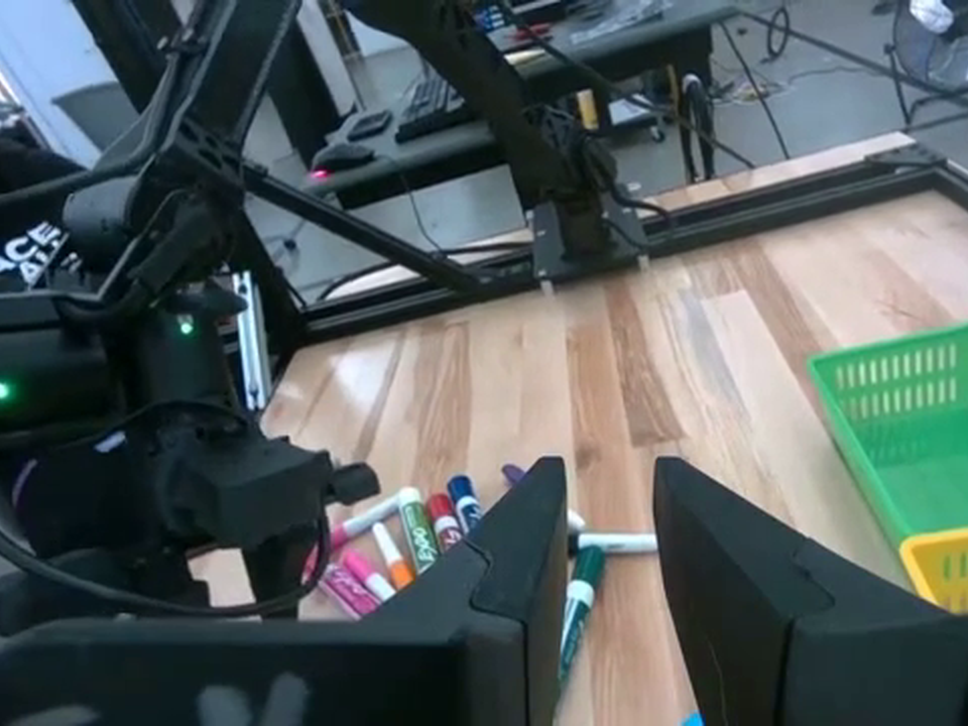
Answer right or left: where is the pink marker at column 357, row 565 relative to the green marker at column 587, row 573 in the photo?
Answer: Left
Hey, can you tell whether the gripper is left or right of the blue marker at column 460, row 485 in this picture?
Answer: Right
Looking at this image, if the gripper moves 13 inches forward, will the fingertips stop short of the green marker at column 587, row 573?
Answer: No
